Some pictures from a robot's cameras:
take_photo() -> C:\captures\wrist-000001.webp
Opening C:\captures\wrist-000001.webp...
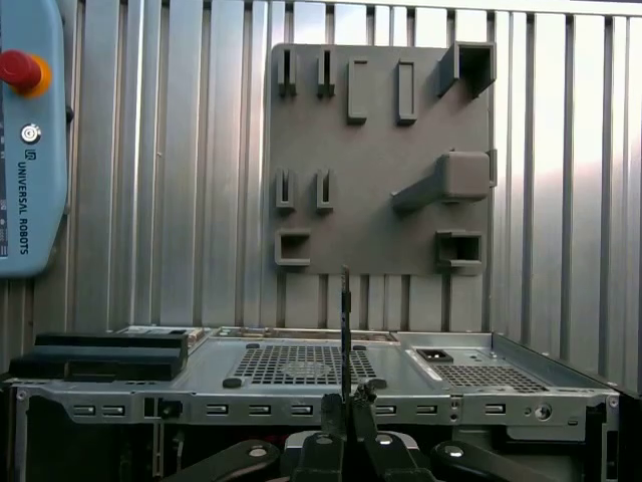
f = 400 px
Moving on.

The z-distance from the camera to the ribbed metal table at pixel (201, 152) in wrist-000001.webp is thirty-seven centimetres.
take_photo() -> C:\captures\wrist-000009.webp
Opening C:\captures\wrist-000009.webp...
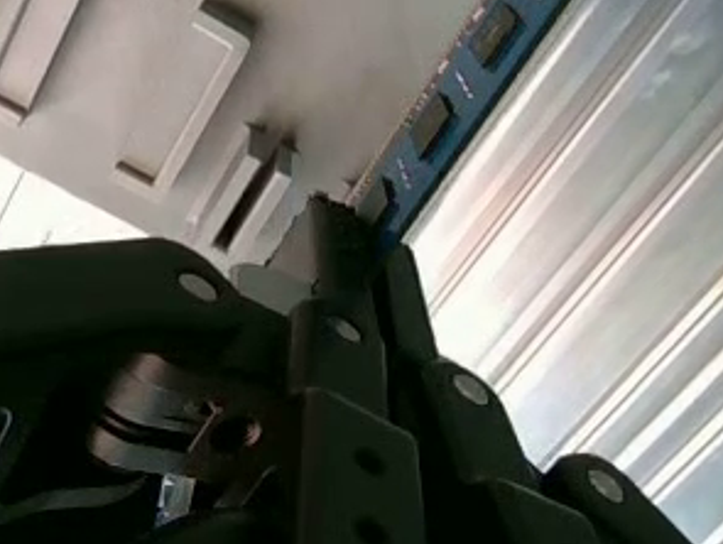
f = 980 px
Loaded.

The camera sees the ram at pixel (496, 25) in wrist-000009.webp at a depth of sixteen centimetres.
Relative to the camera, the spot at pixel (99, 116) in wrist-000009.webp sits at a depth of twenty-nine centimetres.
